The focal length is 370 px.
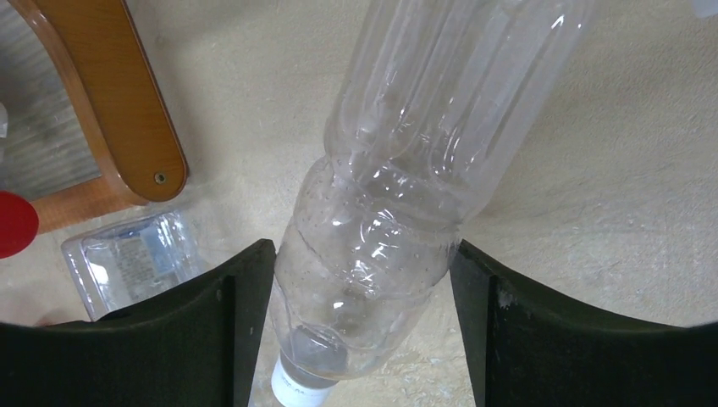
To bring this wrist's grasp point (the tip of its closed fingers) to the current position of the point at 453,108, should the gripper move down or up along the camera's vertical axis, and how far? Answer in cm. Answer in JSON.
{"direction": "up", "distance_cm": 5.4}

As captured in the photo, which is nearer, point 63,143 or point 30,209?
point 30,209

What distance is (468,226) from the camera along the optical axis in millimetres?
166

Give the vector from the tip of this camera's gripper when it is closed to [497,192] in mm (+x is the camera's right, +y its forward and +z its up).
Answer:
(59, 9, 23)

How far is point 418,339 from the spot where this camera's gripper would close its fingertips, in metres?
0.07

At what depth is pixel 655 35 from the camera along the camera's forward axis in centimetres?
12.8

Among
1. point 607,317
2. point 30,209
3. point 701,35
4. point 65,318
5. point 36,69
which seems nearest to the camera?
point 607,317

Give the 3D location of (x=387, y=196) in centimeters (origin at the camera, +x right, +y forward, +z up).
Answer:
(0.8, 13.0, 0.4)

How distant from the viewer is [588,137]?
0.14 meters

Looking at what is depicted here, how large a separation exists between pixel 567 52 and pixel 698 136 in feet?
0.19

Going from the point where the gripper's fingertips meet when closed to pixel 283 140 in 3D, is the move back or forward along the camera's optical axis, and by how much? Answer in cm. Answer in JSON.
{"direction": "forward", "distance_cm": 3.0}

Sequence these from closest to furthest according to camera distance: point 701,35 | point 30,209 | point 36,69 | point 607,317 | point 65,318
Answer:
point 607,317 < point 701,35 < point 30,209 < point 36,69 < point 65,318

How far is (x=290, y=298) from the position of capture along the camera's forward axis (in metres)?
0.14

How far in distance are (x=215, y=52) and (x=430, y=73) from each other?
107 mm

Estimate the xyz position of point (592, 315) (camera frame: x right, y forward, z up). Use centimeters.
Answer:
(4.7, 7.5, -2.2)

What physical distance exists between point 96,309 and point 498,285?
197 mm

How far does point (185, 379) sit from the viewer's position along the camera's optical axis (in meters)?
0.08

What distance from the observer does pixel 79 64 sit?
154 mm

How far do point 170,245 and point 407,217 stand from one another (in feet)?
0.51

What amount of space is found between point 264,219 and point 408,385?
4.71 inches

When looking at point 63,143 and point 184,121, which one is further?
point 63,143

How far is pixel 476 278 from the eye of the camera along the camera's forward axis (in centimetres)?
11.5

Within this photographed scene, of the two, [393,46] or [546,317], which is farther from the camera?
[393,46]

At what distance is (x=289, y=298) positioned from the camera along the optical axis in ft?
0.45

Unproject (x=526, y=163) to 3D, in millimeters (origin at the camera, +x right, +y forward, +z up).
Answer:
(67, 152, 19)

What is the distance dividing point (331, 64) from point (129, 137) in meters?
0.10

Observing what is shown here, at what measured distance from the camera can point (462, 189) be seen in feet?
0.48
